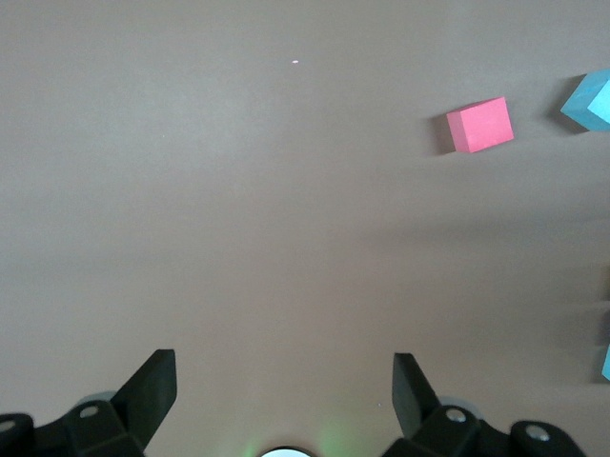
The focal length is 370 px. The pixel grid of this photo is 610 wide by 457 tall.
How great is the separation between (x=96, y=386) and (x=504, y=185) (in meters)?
0.810

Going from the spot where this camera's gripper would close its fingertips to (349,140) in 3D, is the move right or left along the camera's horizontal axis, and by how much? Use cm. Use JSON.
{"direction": "right", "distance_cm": 7.4}

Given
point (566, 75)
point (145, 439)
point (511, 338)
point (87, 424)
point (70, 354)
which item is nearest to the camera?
point (87, 424)

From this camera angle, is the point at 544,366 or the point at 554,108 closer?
the point at 554,108

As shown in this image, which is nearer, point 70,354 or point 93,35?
point 93,35

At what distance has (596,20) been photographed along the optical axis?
20.39 inches

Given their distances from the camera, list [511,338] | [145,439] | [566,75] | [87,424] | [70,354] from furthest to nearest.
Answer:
[70,354] → [511,338] → [566,75] → [145,439] → [87,424]

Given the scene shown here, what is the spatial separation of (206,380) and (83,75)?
554 mm

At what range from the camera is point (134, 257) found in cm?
63.2

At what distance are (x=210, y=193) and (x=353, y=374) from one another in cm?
40.8

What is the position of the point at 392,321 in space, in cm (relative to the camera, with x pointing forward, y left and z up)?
(64.2, -14.7, -15.5)

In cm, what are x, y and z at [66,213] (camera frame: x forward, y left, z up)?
(61.7, 40.7, 3.2)

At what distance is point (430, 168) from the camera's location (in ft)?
1.890

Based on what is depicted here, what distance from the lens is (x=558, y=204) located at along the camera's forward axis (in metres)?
0.582

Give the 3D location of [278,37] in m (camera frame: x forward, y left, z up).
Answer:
(0.539, 0.043, 0.286)

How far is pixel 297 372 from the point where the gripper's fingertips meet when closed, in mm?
545

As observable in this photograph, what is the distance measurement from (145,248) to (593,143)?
0.734 m

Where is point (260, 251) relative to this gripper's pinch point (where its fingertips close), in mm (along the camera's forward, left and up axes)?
(457, 69, 30)

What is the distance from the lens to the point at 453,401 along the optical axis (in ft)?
2.213

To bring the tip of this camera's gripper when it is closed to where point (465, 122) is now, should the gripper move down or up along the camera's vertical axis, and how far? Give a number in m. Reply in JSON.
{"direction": "up", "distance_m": 0.213}

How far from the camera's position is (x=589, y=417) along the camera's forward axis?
67.3 centimetres

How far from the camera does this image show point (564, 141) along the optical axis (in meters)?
0.559

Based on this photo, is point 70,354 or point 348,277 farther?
point 70,354

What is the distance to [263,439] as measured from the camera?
0.713 m

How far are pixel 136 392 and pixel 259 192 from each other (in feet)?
1.620

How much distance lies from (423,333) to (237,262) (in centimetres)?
34.6

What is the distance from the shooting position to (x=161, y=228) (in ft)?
2.026
